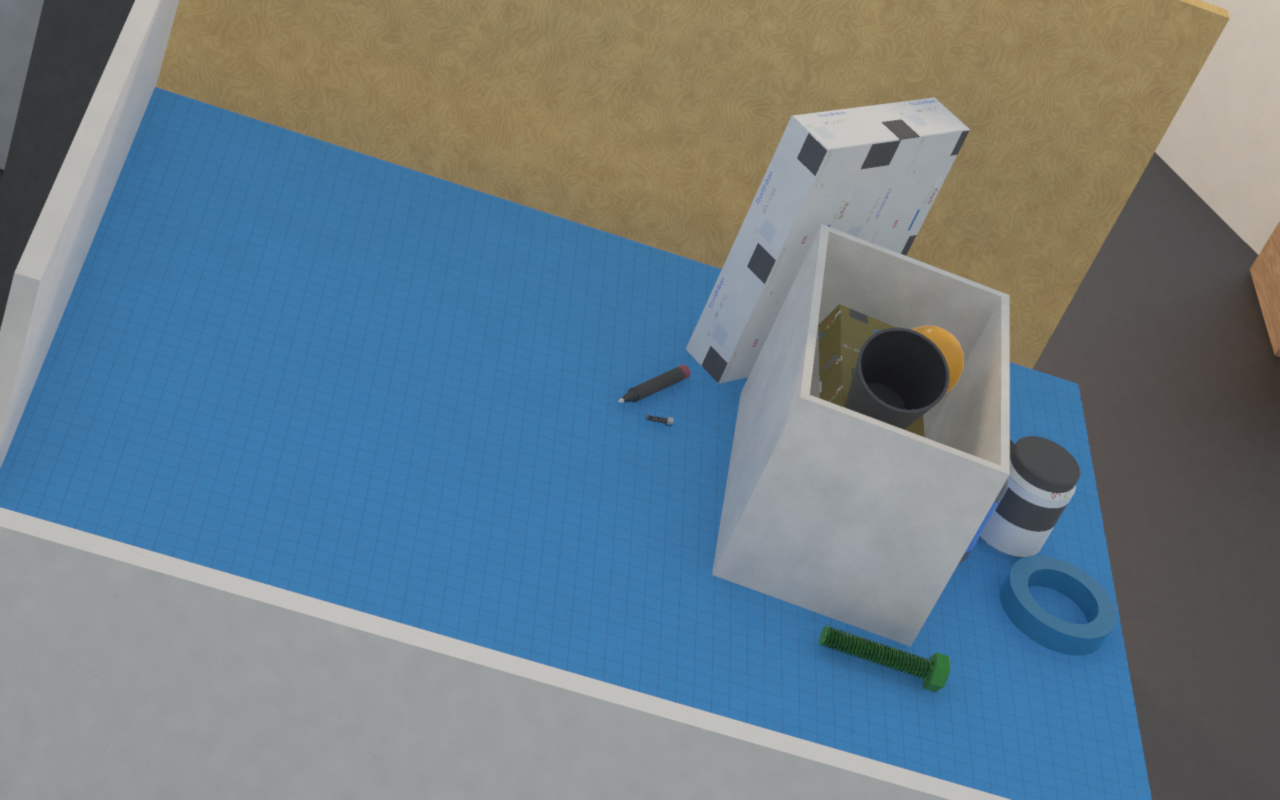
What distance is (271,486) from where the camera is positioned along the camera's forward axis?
7.105 feet

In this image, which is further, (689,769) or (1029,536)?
(1029,536)

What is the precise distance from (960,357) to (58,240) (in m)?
0.862

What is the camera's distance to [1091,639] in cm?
237.0

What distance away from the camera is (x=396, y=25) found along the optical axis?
2735 mm

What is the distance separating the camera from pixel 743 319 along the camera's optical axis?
2.482 m

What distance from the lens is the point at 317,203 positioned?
2528mm

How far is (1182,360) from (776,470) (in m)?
2.593

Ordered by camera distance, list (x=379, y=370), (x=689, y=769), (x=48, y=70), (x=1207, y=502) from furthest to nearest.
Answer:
(x=1207, y=502), (x=48, y=70), (x=379, y=370), (x=689, y=769)

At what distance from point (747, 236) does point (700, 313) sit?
18.0cm

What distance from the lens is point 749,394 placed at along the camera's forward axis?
2464 mm

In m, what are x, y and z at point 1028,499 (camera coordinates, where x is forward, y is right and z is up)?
(2.420, 0.383, -0.098)

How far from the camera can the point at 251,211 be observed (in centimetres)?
247.7

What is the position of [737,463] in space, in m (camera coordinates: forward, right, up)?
(2.377, 0.094, -0.061)

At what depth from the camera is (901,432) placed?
2169mm

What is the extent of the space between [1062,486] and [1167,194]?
113.02 inches

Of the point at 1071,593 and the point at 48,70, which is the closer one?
the point at 1071,593
